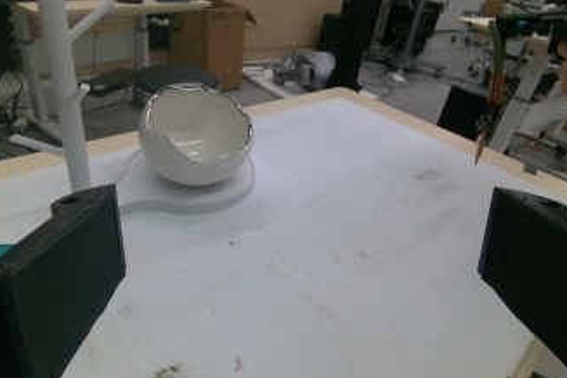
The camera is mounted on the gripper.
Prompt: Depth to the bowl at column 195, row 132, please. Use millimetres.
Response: Estimated at 500 mm.

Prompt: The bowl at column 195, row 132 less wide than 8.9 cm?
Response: no

